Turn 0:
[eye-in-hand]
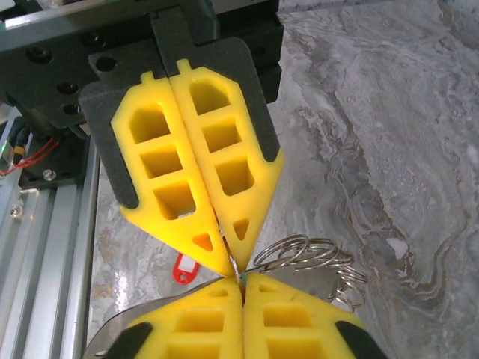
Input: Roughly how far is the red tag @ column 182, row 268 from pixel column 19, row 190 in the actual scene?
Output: about 22.0 centimeters
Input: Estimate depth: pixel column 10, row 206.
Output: about 31.9 centimeters
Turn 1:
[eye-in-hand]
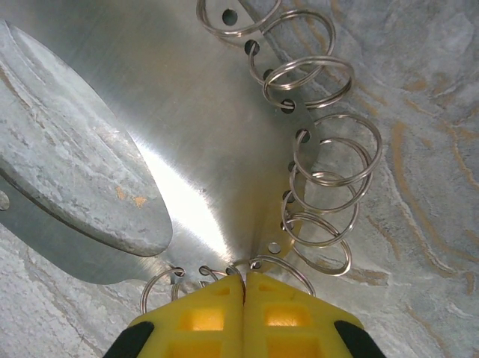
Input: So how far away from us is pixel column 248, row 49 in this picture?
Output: about 8.2 centimeters
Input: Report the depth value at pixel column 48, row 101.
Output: about 10.0 centimeters
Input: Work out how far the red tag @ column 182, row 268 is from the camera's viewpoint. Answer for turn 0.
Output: about 27.1 centimeters
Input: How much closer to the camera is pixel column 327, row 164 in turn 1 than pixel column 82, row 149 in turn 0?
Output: 27.0 centimeters
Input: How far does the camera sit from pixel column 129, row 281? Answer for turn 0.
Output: about 26.7 centimeters
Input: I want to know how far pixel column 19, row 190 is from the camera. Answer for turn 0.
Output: about 33.2 centimeters
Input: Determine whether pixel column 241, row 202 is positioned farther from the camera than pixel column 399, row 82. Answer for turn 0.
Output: no
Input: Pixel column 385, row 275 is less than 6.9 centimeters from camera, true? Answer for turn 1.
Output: no
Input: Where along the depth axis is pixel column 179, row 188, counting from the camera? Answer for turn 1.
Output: about 9.9 centimeters
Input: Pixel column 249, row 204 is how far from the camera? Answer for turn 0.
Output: about 8.7 centimeters
